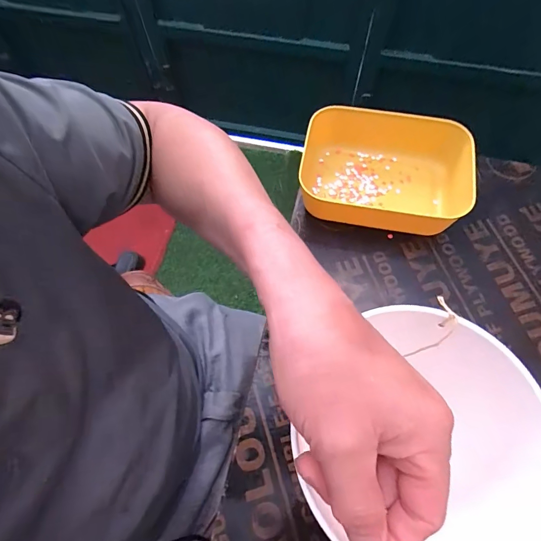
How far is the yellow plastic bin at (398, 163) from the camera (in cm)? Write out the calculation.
Edges: (300, 159), (477, 184)
Real size ≈ 21.7 cm
Apparent size = √((477 - 300)² + (184 - 159)²) = 179 px
Focal length ≈ 360 px
Distance = focal length × real size / apparent size = 360 × 21.7 / 179 = 43.6 cm
